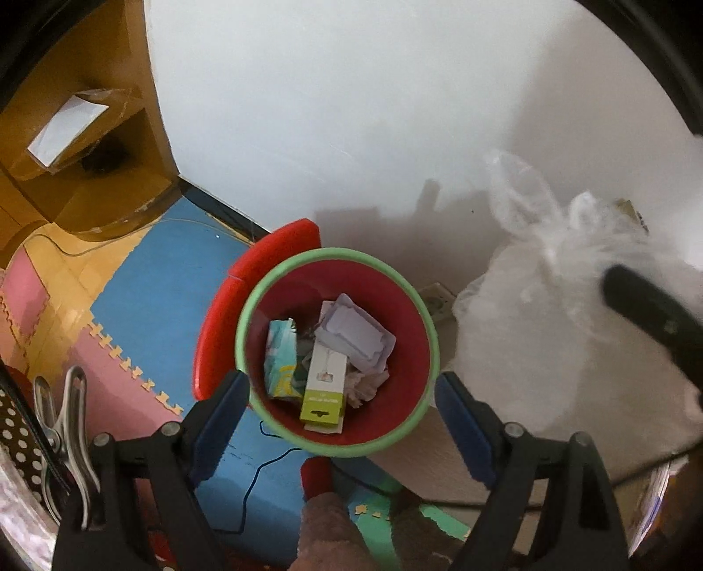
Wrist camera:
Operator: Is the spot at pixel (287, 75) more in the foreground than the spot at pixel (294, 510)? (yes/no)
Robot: Yes.
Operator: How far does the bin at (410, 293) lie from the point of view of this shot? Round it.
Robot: Judging by eye, the bin at (410, 293) is 0.34 meters from the camera.
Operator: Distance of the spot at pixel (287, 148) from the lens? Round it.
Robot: In this image, the depth of the spot at pixel (287, 148) is roughly 0.41 meters.
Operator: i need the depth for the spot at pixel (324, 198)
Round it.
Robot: The depth of the spot at pixel (324, 198) is 0.48 meters.
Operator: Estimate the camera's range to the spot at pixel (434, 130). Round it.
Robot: Looking through the camera, the spot at pixel (434, 130) is about 0.26 meters away.
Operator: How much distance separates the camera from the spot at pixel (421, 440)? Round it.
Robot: Along the camera's viewing axis, the spot at pixel (421, 440) is 0.40 meters out.
